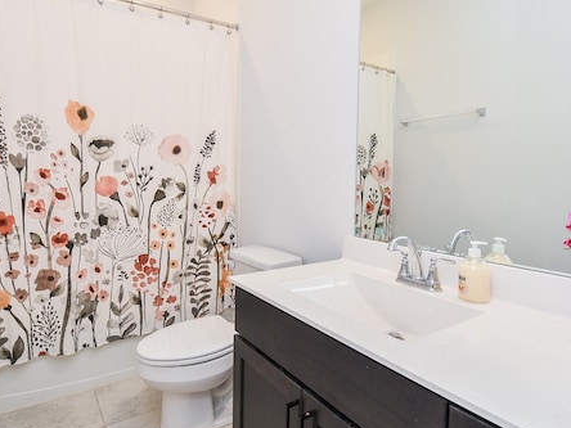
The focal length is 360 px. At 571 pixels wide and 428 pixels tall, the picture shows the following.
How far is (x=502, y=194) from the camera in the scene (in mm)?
1063

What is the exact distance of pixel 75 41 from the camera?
1.72 metres

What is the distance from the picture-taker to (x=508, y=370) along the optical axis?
2.22ft

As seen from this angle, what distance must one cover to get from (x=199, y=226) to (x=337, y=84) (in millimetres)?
1172

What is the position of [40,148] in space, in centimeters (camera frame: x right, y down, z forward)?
(-120, -32, 168)

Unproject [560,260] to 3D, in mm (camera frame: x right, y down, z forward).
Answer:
(682, 112, 958)

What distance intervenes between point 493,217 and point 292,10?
132 cm

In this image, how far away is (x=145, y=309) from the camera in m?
2.05

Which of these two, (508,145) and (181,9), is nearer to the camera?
(508,145)

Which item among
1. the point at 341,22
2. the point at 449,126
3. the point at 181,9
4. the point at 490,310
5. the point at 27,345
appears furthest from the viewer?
the point at 181,9

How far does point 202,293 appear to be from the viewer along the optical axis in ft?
7.30

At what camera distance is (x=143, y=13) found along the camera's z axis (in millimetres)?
1878

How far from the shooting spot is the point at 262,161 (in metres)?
2.03

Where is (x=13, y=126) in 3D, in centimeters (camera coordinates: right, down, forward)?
(-129, -42, 161)

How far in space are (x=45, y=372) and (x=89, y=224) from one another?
791 mm

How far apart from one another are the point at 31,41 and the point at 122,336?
1581 mm

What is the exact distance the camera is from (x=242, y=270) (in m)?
1.89

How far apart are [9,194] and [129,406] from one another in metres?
1.19

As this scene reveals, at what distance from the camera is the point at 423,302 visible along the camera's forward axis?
1085 mm

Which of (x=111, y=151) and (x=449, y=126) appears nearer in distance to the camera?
(x=449, y=126)

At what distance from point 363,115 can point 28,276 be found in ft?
5.69

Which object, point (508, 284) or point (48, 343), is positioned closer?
point (508, 284)

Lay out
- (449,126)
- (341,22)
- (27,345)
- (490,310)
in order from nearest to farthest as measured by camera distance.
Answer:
(490,310) < (449,126) < (341,22) < (27,345)
